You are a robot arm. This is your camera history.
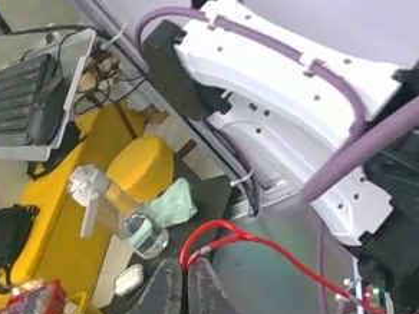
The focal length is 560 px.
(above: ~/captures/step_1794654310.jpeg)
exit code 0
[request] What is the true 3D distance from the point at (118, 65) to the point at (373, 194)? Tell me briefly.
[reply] About 44.9 cm, straight-line.
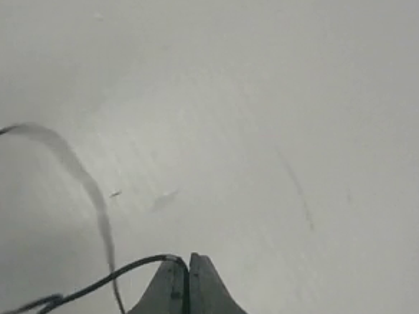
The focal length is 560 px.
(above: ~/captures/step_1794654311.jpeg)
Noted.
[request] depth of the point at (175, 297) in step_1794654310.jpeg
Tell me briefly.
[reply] Roughly 11.0 cm from the viewpoint.
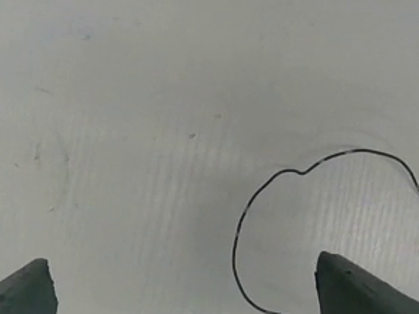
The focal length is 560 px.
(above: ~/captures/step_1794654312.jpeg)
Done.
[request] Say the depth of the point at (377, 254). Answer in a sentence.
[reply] The depth is 28.6 cm.
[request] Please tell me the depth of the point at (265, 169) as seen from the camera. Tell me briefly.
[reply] 29.2 cm from the camera.
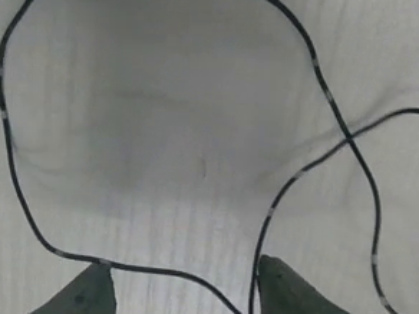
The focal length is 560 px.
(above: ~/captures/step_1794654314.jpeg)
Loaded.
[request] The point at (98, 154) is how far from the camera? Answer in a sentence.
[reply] I'd say 15.4 cm.
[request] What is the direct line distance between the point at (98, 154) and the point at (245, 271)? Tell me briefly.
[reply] approx 5.9 cm
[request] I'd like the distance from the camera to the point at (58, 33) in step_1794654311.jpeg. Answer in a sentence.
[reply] It's 26.3 cm away.
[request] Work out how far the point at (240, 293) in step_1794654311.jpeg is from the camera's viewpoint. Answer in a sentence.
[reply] The point at (240, 293) in step_1794654311.jpeg sits about 28.5 cm away.
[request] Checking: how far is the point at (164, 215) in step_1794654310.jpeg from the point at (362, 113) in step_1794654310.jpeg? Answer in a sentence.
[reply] I get 72.4 cm.
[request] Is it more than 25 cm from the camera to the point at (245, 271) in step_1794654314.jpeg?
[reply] no
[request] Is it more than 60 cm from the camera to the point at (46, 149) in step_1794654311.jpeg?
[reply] no
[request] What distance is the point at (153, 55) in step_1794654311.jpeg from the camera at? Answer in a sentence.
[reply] The point at (153, 55) in step_1794654311.jpeg sits about 27.8 cm away.
